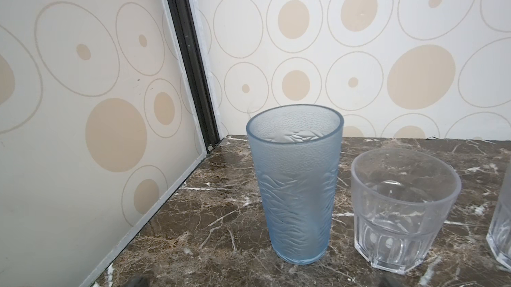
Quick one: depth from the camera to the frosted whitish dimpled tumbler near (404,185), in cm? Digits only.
24.5
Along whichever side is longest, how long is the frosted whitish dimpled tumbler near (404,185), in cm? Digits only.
11.4
